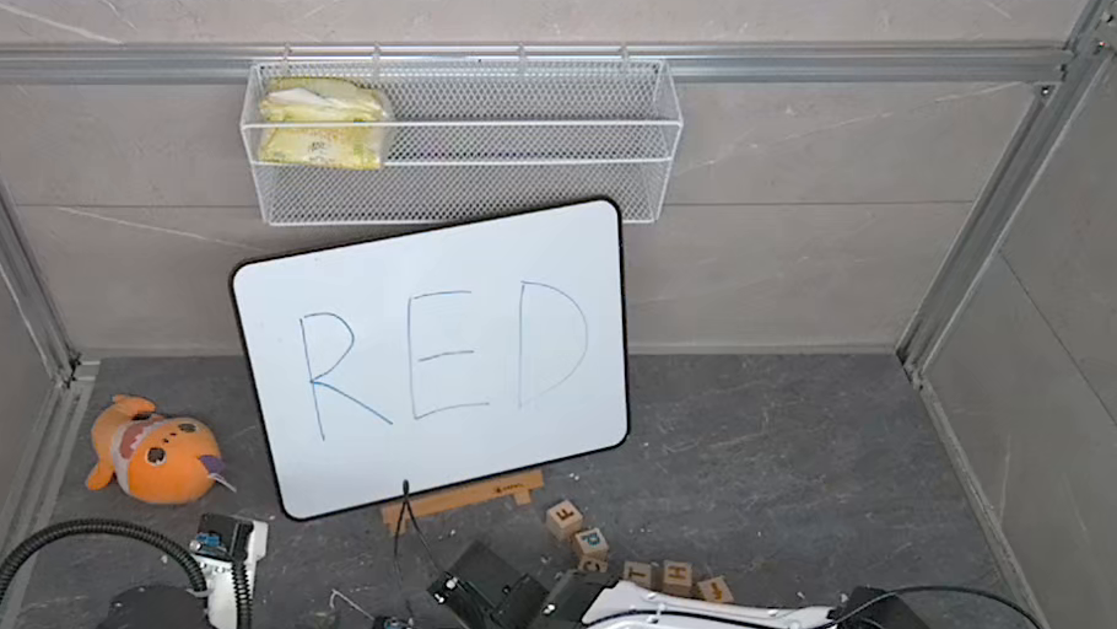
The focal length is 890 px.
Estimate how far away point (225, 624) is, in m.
0.657
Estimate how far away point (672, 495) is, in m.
1.089
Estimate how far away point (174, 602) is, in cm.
55.4
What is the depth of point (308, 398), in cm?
94.3
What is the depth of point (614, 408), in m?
1.035
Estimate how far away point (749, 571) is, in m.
1.028
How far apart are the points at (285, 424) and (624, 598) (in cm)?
45.1
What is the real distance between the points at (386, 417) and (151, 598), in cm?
46.0
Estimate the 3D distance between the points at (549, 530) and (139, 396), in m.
0.562
